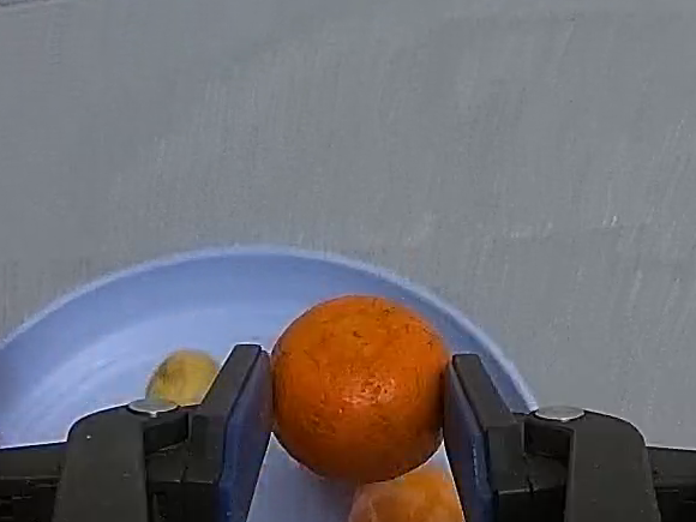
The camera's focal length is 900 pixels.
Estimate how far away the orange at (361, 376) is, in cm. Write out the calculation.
Actual size ≈ 3.0 cm
Edges: (361, 295), (361, 483)
Size in pixels = 483 − 295 = 188 px
Distance = focal length × actual size / size in pixels = 900 × 3.0 / 188 = 14.4 cm
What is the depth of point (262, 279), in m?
0.307
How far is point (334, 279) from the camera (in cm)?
30.1
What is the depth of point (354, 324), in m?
0.139
